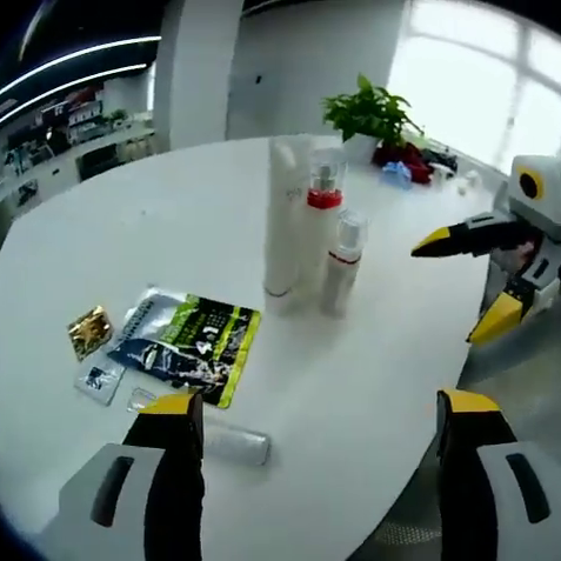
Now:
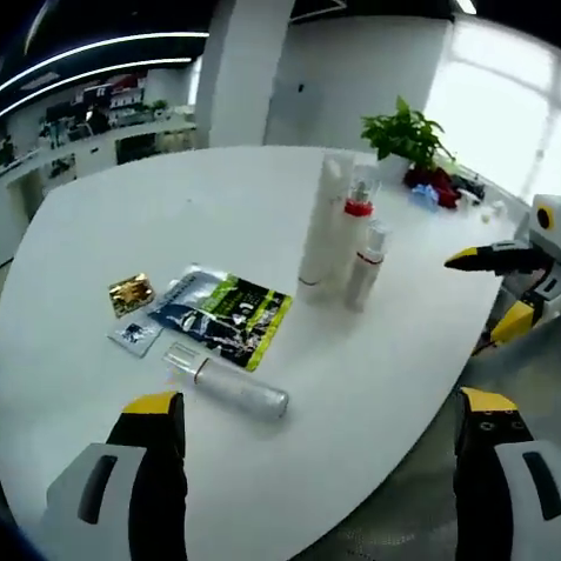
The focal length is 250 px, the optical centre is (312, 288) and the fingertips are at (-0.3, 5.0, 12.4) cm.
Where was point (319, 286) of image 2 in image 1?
[289, 295]
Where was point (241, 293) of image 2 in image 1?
[203, 315]
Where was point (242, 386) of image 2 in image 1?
[217, 431]
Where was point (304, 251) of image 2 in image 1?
[264, 257]
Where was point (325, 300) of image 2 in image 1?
[298, 309]
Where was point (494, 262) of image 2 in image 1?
[471, 243]
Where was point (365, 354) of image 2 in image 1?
[351, 368]
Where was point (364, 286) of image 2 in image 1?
[341, 289]
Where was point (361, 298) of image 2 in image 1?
[340, 301]
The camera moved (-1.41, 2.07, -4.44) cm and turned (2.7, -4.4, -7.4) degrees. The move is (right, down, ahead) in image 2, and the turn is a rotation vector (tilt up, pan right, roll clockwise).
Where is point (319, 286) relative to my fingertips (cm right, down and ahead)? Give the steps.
Match in image 1: (289, 295)
Lens distortion: small
Corrected for the turn = (289, 295) rotated by (-2.7, 4.4, 7.4) degrees = (307, 305)
Disparity in y = 305 - 286 = 19 px
Pixels from centre = 305 - 288 = 17 px
Depth = (focal length × move down - pixels from centre × move ahead) / disparity = (250 × 2.07 - 17 × (-4.44)) / 19 = (517.5 - (-75.48)) / 19 = 592.98 / 19 = 31.2 cm
Right of the camera = (x - centre x) × depth / focal length = (319 - 312) × 31.2 / 250 = 0.9 cm
Down from the camera = (y - centre y) × depth / focal length = (286 - 288) × 31.2 / 250 = -0.2 cm
From the fingertips = (right, down, depth) - fingertips = (0.9, -0.2, 31.2) - (-0.3, 5.0, 12.4) = (1.2, -5.2, 18.8) cm
Is that point where the fingertips would close? no
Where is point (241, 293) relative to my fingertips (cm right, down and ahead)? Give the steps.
Match in image 1: (203, 315)
Lens distortion: too large to triangulate
Estimated depth ≈ 31.2 cm
Right of the camera ≈ -9.1 cm
Down from the camera ≈ 0.6 cm
From the fingertips = (right, down, depth) - fingertips = (-9.1, 0.6, 31.2) - (-0.3, 5.0, 12.4) = (-8.8, -4.4, 18.8) cm
Is that point where the fingertips would close? no
